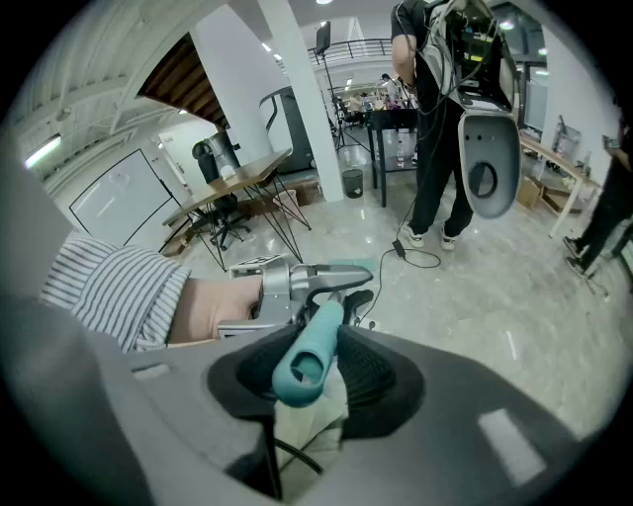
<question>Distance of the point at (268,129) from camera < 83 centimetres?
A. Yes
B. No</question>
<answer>B.</answer>
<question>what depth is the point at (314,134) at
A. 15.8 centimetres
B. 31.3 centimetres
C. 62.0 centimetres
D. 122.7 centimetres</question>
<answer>D.</answer>
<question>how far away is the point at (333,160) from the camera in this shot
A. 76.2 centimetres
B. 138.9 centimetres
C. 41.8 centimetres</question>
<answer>B.</answer>
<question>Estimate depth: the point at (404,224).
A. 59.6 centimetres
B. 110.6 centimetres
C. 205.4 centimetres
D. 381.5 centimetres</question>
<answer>B.</answer>
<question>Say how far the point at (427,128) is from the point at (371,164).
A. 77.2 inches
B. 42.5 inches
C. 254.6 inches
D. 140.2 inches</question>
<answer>B.</answer>
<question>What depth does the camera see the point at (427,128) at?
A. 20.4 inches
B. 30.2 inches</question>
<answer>A.</answer>
